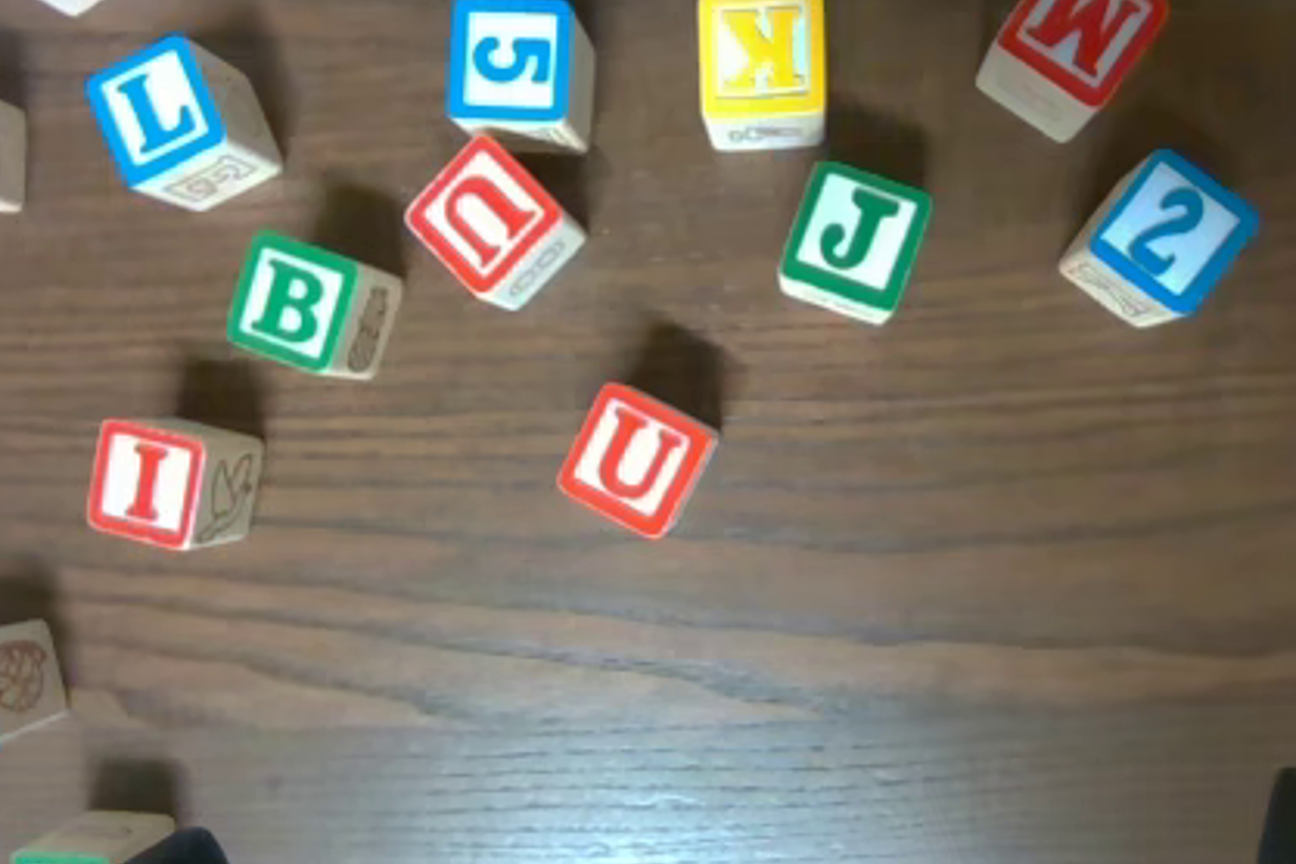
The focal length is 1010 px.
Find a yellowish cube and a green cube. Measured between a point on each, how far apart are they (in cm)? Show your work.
Yellowish cube: pixel (762, 26), depth ≈ 24.1 cm
Green cube: pixel (859, 228), depth ≈ 24.3 cm
Offset across the image ≈ 5.3 cm
Depth offset = 24.3 - 24.1 = 0.2 cm
Straight-line distance = sqrt(offset across the image^2 + depth offset^2) = sqrt(5.3^2 + 0.2^2) = 5.3 cm
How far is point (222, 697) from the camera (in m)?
0.300
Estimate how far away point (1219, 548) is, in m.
0.271
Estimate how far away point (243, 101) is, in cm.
27.3
